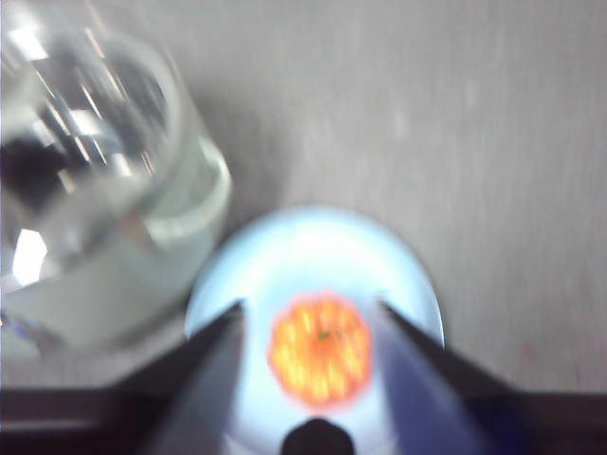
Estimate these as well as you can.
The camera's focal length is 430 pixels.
In this image, the depth of the pumpkin at pixel (321, 350) is roughly 12 inches.
Depth-wise, of point (342, 351) and point (524, 89), the nearer is point (342, 351).
Judging by eye, point (261, 399) is 13 inches from the camera.
The picture puts point (149, 187) at a depth of 11 inches.
Measured from the camera, the farther of point (149, 19) and point (525, 248) is point (149, 19).
